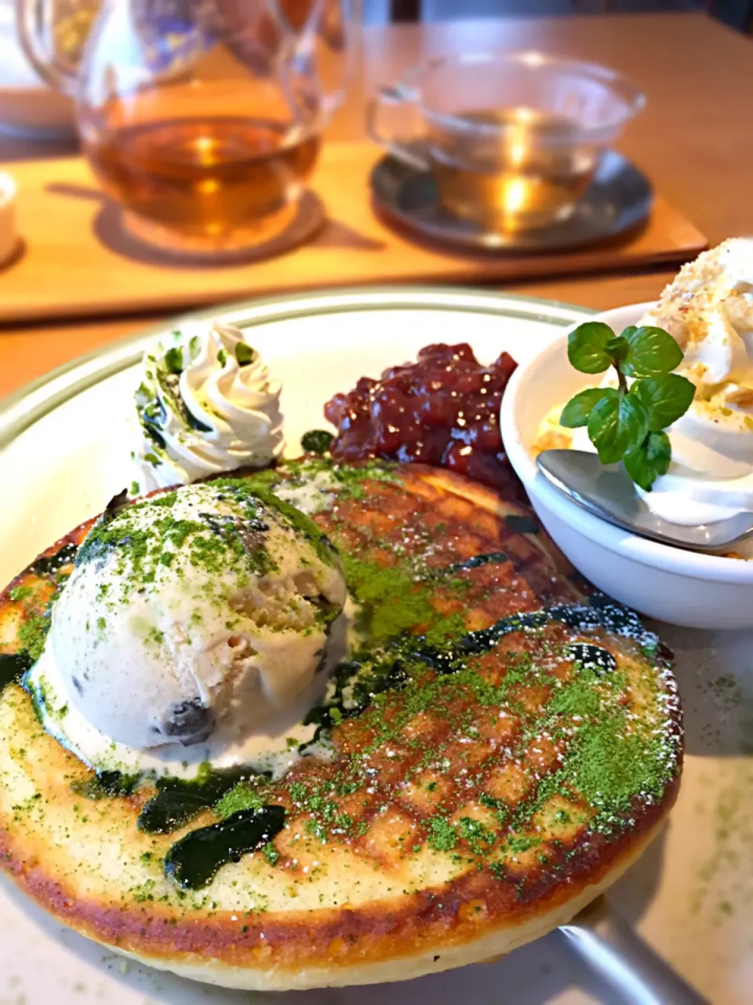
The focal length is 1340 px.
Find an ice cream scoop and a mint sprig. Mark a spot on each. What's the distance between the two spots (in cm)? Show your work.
Ice cream scoop: pixel (194, 615), depth ≈ 29.1 cm
Mint sprig: pixel (634, 403), depth ≈ 31.4 cm
Offset across the image ≈ 11.1 cm
Depth offset = 31.4 - 29.1 = 2.3 cm
Straight-line distance = √(offset across the image² + depth offset²) = √(11.1² + 2.3²) = 11.3 cm
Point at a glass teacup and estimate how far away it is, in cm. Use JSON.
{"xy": [508, 133], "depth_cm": 52.2}
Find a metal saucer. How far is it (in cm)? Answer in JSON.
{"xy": [581, 228], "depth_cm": 49.8}
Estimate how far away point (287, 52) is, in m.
0.526
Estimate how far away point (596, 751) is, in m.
0.296
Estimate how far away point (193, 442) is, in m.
0.374
